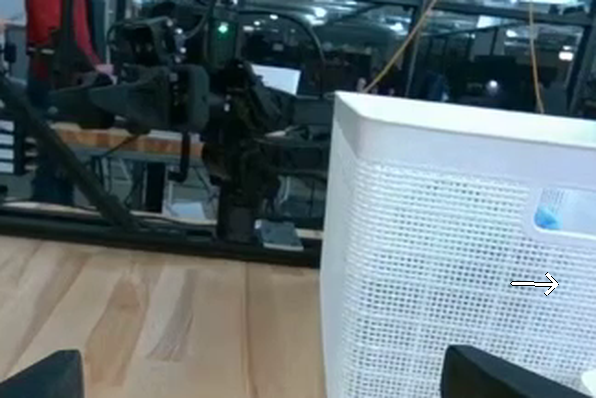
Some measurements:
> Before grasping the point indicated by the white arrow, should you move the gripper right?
yep
